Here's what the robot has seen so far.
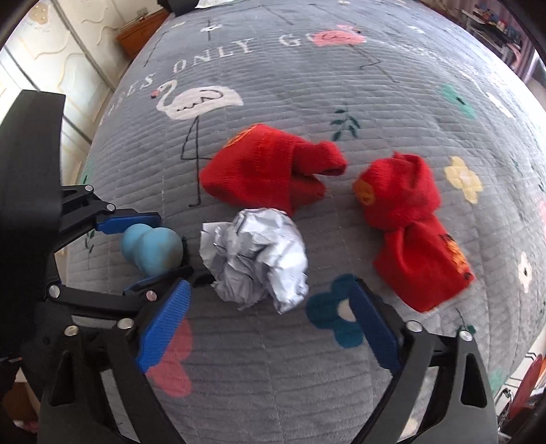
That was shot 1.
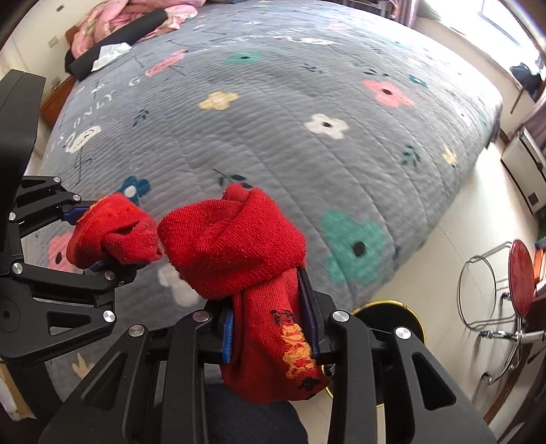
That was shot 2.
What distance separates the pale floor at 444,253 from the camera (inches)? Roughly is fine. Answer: 25 in.
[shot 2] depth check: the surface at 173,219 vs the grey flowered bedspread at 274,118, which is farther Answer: The grey flowered bedspread at 274,118.
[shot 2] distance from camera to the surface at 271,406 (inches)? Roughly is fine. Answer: 6 in.
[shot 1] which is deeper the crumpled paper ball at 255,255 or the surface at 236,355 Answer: The surface at 236,355.
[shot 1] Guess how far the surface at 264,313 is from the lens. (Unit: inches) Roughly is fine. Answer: 5 in.
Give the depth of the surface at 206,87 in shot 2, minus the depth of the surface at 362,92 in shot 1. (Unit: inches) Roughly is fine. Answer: 4 in.
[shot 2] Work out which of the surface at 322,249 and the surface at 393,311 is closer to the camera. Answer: The surface at 322,249.
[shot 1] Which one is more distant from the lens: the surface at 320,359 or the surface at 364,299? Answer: The surface at 320,359.
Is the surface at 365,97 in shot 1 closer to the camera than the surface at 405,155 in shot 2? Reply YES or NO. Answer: YES.
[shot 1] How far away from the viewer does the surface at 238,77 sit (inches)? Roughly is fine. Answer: 9 in.
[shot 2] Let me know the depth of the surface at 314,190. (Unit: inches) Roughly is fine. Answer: 8 in.
